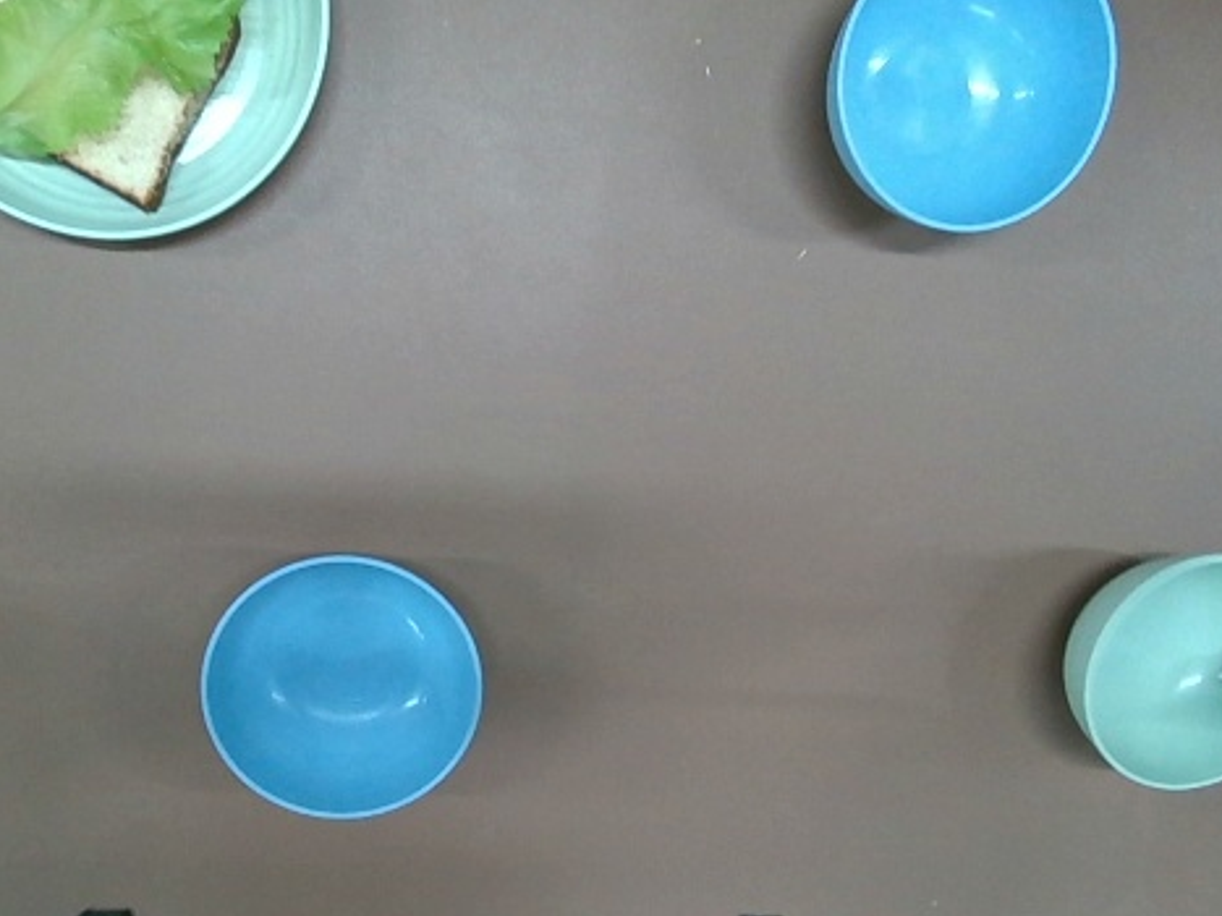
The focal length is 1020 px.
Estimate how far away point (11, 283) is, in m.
0.477
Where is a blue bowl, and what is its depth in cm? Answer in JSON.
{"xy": [977, 51], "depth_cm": 48.9}
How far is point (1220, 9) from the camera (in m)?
0.507
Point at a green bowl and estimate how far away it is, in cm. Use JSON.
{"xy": [1163, 632], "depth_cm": 58.2}
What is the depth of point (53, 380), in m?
0.490
